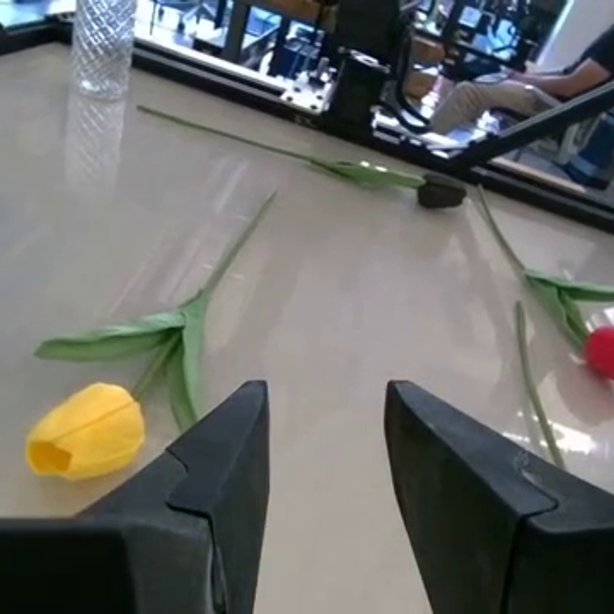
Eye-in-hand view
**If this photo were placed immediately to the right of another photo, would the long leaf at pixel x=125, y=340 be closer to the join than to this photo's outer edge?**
yes

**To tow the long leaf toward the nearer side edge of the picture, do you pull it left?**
yes

